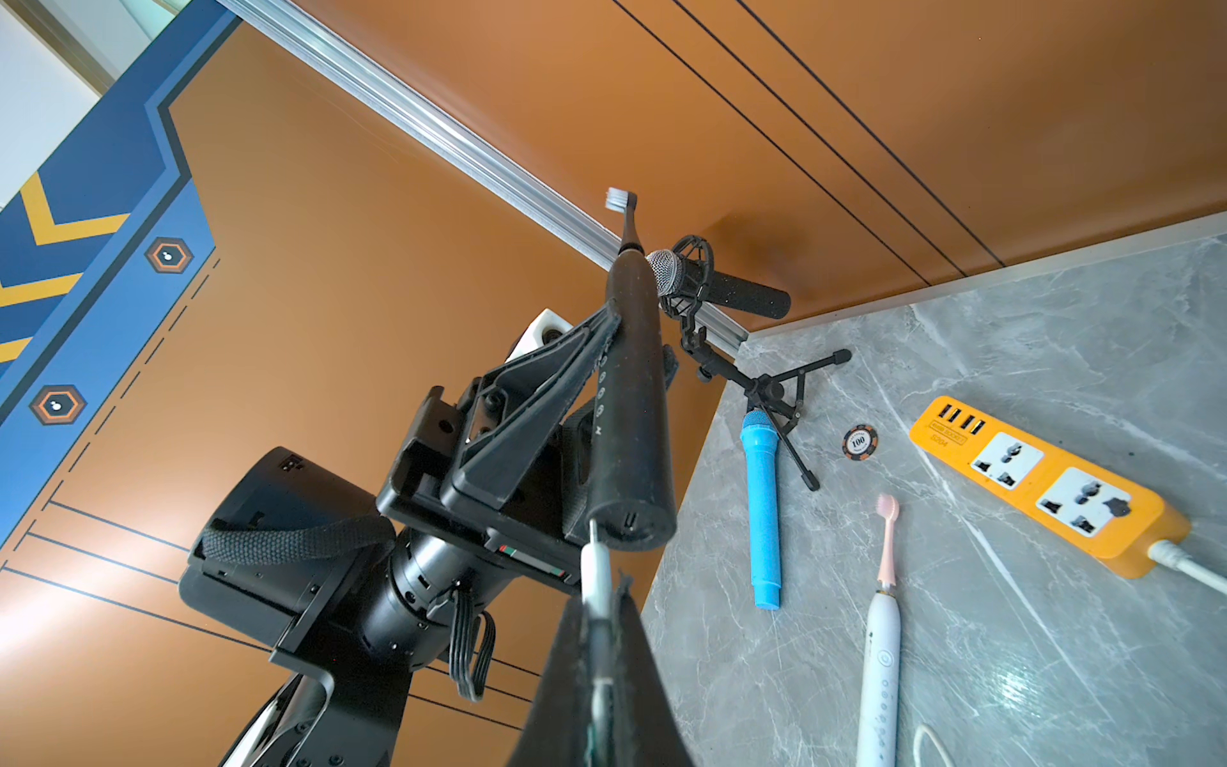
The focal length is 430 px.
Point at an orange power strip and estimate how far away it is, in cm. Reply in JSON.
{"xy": [1043, 477], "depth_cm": 30.6}
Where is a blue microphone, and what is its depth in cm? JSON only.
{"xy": [762, 511], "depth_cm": 52.0}
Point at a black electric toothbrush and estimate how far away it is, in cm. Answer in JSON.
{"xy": [631, 413], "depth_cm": 12.8}
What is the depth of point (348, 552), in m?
0.200
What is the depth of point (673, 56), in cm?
41.5
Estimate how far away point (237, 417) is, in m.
0.555
